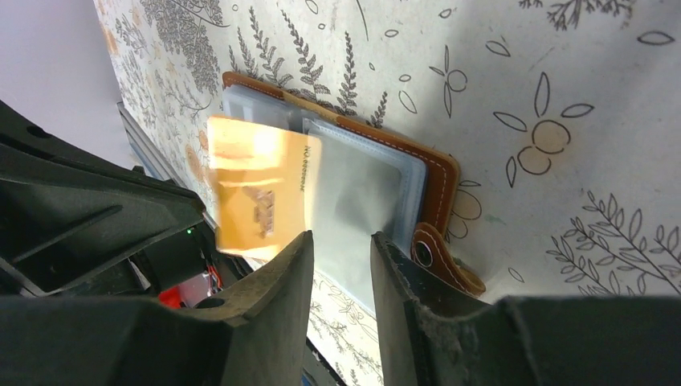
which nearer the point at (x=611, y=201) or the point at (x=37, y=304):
the point at (x=37, y=304)
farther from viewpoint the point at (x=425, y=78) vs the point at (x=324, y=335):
the point at (x=324, y=335)
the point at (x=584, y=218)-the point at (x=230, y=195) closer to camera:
the point at (x=584, y=218)
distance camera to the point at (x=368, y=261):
159 millimeters
